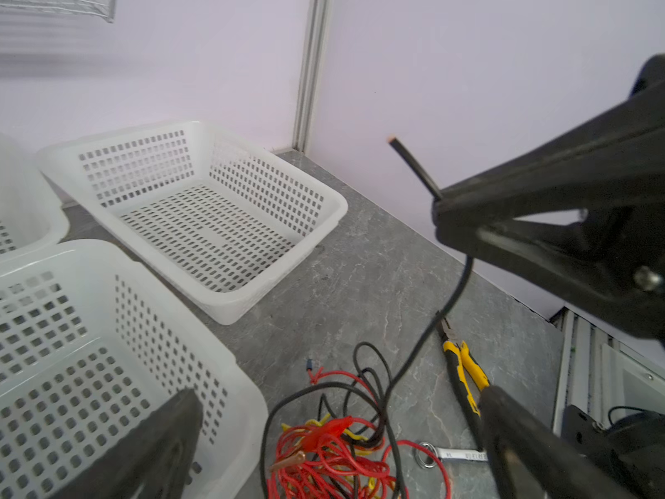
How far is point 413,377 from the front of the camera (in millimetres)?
371

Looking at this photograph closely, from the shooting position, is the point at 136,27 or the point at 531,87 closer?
the point at 136,27

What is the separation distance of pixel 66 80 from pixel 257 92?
333 millimetres

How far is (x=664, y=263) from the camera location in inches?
3.16

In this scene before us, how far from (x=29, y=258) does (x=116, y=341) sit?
0.11 metres

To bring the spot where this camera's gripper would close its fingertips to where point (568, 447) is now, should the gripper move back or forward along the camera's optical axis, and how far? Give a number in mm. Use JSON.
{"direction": "back", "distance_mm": 28}

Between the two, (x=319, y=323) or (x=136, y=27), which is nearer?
(x=319, y=323)

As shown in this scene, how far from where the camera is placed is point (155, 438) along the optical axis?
73 mm

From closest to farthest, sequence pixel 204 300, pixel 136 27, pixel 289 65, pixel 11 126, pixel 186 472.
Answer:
1. pixel 186 472
2. pixel 204 300
3. pixel 11 126
4. pixel 136 27
5. pixel 289 65

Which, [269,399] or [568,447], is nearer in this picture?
[568,447]

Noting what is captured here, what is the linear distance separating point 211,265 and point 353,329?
226 millimetres

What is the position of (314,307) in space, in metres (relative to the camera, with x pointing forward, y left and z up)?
(0.413, 0.026, -0.079)

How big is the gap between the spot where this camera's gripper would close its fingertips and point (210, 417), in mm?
206

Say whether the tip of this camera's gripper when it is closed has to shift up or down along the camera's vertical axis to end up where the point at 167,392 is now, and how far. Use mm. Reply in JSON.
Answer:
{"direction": "down", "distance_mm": 83}

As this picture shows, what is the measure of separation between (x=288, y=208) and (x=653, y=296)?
1.464 feet

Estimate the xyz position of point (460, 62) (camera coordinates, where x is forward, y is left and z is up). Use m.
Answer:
(0.504, -0.234, 0.319)

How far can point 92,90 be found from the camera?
0.42 metres

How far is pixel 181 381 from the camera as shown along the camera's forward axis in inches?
10.30

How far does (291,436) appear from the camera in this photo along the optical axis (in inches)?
10.62

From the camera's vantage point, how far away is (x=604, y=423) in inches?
15.23

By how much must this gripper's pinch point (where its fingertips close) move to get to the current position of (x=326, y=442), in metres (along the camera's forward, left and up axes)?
(0.143, 0.004, -0.102)

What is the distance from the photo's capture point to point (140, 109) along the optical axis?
48.4 centimetres

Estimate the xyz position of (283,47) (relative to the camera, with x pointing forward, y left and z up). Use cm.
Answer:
(62.0, 10.9, 42.2)

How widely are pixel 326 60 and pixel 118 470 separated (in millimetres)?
764

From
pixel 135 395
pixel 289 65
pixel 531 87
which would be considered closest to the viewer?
pixel 135 395

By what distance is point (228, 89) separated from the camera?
0.58 metres

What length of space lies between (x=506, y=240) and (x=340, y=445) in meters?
0.21
